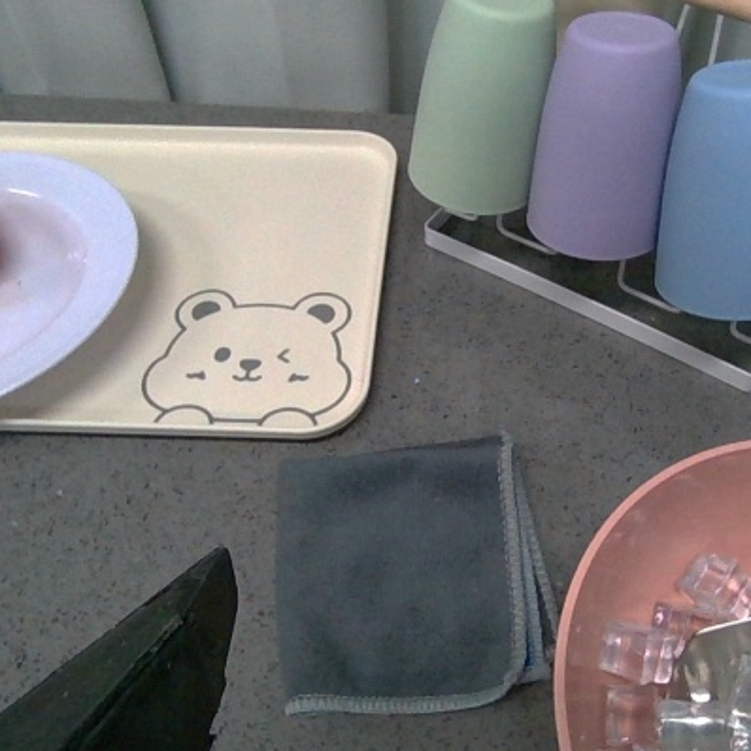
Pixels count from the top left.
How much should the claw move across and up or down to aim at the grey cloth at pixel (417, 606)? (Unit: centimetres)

Needs 3.1 centimetres left and 17.8 centimetres down to point at the grey cloth.

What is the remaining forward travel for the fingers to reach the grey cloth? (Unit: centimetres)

It's 16.9 centimetres.

